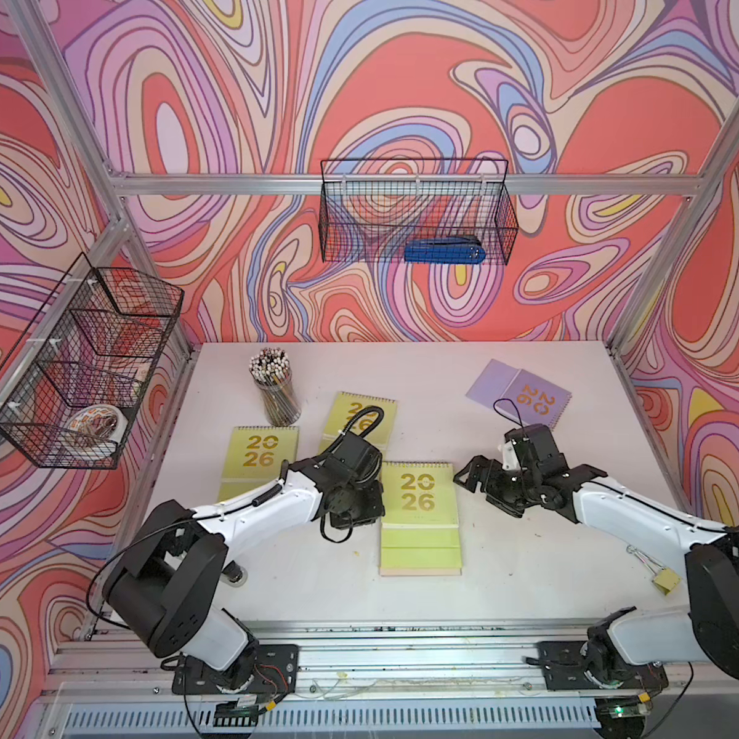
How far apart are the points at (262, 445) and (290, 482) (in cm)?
43.7
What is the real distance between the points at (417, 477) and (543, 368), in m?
0.493
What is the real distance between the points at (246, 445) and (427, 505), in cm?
42.3
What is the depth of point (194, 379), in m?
1.173
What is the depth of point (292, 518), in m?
0.581
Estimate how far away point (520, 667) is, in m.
0.771
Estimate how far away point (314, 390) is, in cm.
112.9
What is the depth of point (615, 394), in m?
1.126
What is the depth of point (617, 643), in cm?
63.5
